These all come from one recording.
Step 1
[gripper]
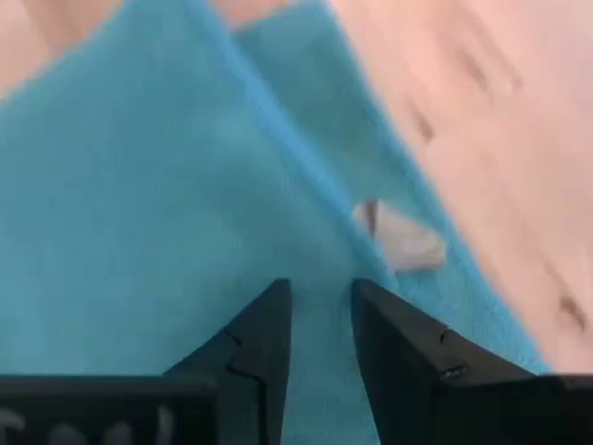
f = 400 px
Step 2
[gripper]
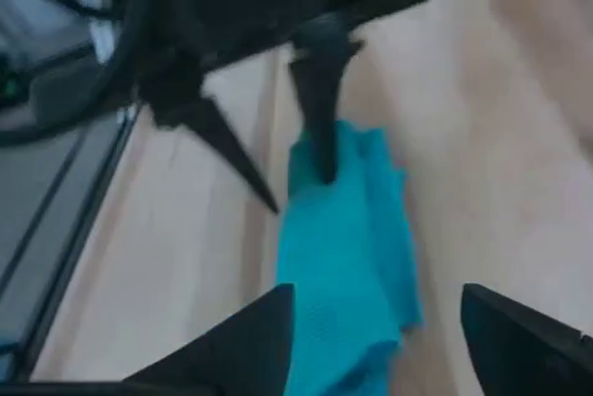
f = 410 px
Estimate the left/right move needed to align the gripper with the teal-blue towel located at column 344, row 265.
0.8 cm to the left
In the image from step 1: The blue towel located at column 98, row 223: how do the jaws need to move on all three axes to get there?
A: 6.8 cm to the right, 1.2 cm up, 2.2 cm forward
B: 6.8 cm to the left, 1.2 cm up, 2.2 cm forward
B
